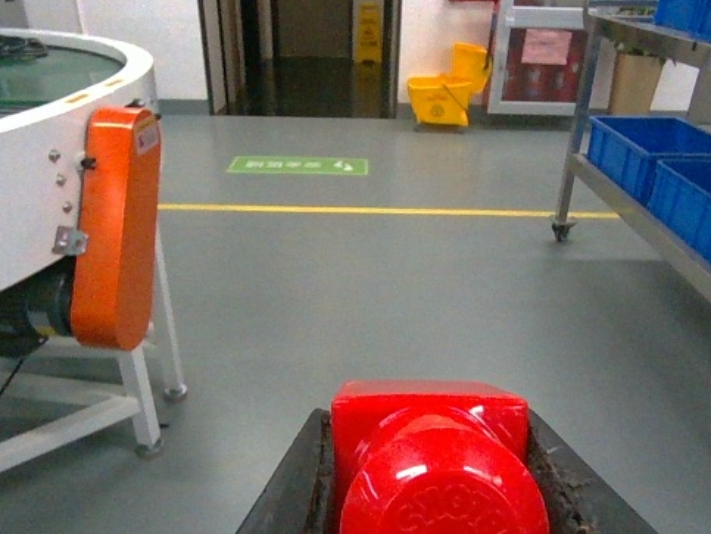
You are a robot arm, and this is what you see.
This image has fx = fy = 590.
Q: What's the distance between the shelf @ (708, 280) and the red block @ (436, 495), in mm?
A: 1677 millimetres
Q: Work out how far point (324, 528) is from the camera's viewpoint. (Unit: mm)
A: 72 millimetres
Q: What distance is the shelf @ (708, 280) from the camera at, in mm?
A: 1491 millimetres
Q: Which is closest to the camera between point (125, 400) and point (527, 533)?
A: Point (527, 533)
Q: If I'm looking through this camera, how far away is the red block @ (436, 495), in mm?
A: 70 millimetres
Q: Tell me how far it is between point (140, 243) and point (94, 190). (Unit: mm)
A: 128 millimetres
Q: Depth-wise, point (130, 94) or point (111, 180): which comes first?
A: Point (111, 180)
